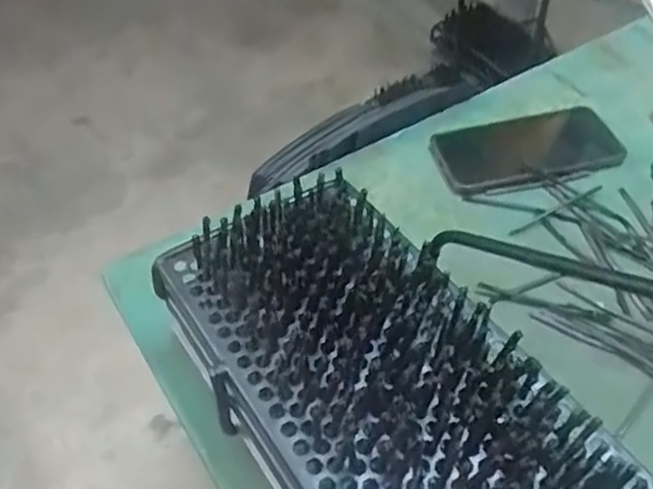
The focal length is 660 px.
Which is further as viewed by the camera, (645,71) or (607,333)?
(645,71)

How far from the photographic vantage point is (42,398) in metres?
1.12

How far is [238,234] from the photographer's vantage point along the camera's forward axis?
397mm

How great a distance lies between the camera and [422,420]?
0.34 m

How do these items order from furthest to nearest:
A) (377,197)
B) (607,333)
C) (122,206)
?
(122,206) → (377,197) → (607,333)

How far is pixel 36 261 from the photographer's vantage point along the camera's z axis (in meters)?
1.36

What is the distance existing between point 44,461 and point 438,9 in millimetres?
1547

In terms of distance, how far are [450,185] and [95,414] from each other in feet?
2.60

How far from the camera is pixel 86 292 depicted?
4.230ft

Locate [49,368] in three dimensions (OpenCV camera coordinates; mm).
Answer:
(-488, 218, 1156)

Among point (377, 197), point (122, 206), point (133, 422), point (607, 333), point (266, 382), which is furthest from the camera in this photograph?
point (122, 206)

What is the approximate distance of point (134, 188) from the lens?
4.748 feet

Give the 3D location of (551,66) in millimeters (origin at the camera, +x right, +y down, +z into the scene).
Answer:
(229, -181, 670)

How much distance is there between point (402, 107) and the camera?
24.41 inches

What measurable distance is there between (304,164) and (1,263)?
98.3cm

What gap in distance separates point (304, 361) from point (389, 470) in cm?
7.2

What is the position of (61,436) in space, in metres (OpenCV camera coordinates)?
(-0.434, 0.314, 1.075)

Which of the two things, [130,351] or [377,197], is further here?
[130,351]

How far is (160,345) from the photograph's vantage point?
0.46 m

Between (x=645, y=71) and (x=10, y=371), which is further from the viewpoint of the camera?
(x=10, y=371)

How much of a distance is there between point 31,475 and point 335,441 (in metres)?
0.89

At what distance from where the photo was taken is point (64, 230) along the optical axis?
1405mm

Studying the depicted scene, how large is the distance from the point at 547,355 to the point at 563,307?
0.175 feet
